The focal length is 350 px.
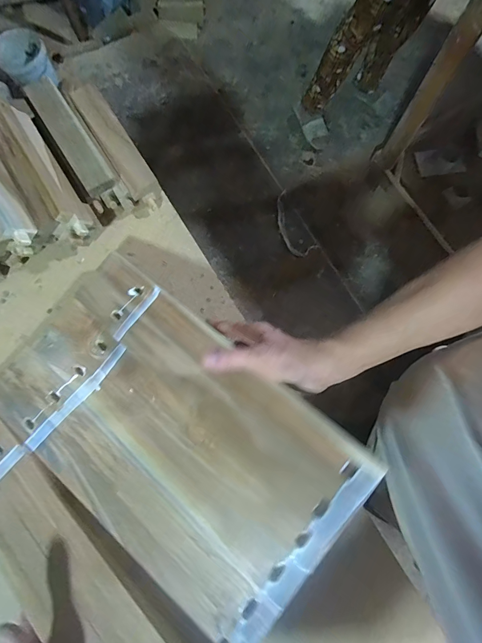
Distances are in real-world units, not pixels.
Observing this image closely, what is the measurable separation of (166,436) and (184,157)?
1.431 metres

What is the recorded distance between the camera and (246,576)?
0.373 metres

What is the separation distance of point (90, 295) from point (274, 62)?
173.9cm

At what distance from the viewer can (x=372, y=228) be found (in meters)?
1.496

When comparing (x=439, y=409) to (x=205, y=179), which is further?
(x=205, y=179)

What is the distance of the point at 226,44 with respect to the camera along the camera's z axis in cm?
166.4

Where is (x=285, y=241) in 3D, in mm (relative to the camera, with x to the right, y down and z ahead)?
(186, -332, 1455)

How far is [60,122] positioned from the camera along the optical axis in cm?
52.8

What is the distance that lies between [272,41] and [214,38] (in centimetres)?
28.0

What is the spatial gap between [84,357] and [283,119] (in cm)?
150.8

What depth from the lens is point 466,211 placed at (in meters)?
1.433

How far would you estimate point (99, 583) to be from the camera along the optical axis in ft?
1.205

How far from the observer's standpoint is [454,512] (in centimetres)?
26.4

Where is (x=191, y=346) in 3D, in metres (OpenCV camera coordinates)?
(-0.060, 0.031, 0.427)

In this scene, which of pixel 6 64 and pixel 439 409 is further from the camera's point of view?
pixel 6 64

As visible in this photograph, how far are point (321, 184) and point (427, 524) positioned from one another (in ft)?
4.817

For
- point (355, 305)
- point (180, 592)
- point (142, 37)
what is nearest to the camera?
point (180, 592)

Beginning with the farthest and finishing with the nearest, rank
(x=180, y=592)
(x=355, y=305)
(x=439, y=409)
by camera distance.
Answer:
(x=355, y=305) > (x=180, y=592) > (x=439, y=409)

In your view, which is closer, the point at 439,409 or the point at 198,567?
the point at 439,409

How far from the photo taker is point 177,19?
166.1cm

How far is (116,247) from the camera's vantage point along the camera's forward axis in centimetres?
57.2

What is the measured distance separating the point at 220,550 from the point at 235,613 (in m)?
0.058

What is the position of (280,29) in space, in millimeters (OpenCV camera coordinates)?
(195, -1433, 1718)
